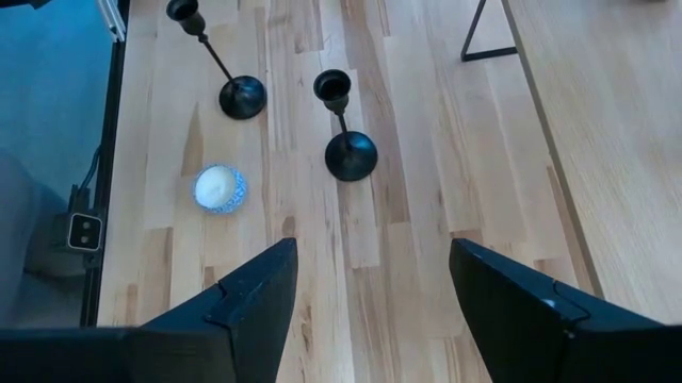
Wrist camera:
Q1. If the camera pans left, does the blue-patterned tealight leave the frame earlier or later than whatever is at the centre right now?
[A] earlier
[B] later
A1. B

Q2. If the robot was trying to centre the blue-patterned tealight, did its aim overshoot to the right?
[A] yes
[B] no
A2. A

